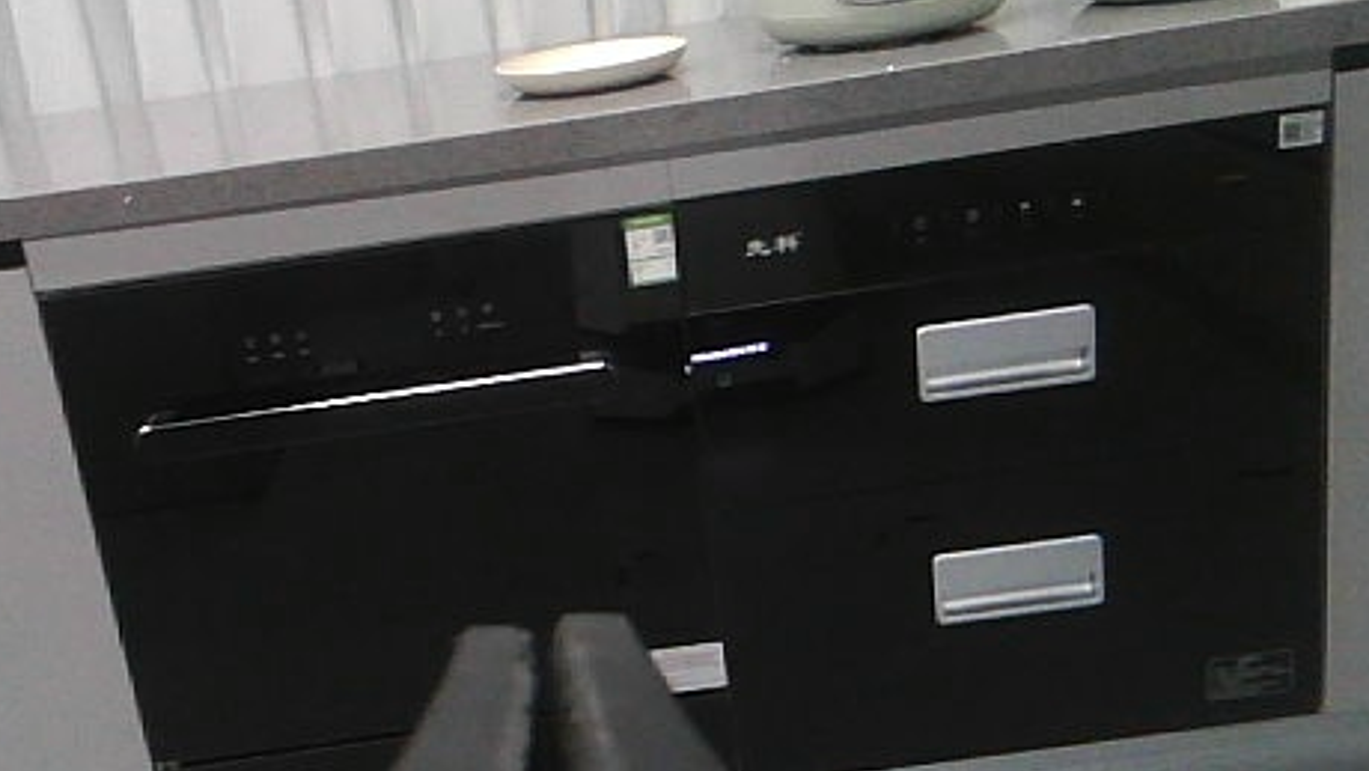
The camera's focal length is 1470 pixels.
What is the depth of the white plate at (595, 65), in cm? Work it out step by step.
Physical size ≈ 16.9 cm
Endpoints: (505, 79), (679, 54)
Size in the image = √((679 − 505)² + (79 − 54)²) = 176 px
Depth = focal length × physical size ÷ size in the image = 1470 × 16.9 ÷ 176 = 141.2 cm
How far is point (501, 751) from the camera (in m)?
0.09
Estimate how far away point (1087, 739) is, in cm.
150.8
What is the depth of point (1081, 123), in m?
1.31
